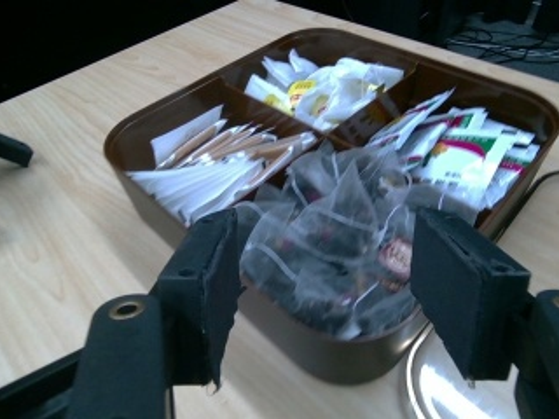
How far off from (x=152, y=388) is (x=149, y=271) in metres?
0.241

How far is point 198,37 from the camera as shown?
1.763ft

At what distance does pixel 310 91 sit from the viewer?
1.033ft

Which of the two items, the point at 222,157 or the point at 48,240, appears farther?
the point at 48,240

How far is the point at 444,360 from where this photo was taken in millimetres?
213

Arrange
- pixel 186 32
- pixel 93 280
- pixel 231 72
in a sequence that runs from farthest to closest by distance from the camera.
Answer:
pixel 186 32
pixel 231 72
pixel 93 280

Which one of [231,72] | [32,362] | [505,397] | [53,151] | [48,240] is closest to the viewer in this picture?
[505,397]

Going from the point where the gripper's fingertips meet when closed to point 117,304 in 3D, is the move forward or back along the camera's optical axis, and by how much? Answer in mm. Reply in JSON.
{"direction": "back", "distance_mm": 44}

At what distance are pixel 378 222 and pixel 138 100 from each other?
1.103 feet

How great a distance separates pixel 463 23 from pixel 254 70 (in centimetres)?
210.7

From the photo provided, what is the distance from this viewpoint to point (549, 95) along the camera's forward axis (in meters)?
0.373

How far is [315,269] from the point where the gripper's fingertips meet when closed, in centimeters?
9.6

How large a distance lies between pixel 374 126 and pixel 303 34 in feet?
0.437

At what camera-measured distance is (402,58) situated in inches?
13.20

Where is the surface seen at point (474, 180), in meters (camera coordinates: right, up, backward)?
(0.129, 0.019, -0.245)

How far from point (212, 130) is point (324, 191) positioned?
0.411 feet

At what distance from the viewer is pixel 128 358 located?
0.181ft

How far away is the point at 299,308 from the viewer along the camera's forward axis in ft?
0.629

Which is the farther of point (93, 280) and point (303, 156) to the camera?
point (93, 280)

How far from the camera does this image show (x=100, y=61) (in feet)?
1.682

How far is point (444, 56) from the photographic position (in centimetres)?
44.2

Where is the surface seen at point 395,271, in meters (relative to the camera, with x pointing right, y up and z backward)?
(0.063, -0.033, -0.201)

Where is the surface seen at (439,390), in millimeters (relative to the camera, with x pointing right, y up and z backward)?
(88, -99, -203)

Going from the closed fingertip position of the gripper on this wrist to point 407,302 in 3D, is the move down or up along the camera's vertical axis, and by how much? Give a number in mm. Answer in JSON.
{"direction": "down", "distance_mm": 39}

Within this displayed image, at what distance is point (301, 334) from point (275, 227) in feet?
0.224

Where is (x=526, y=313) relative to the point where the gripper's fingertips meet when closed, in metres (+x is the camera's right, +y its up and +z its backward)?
(0.032, -0.013, 0.044)

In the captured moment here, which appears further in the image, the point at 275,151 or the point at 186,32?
the point at 186,32
